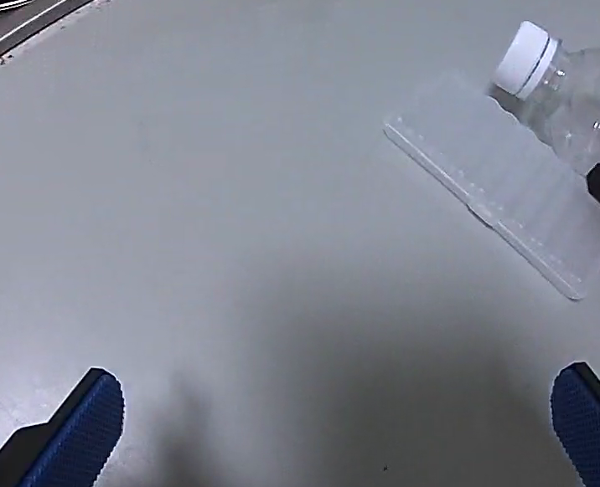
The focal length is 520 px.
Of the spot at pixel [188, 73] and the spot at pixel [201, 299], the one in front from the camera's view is the spot at pixel [201, 299].
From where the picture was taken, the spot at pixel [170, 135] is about 193 millimeters away.
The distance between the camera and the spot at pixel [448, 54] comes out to 230 millimeters.
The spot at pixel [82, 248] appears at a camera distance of 172 millimeters.
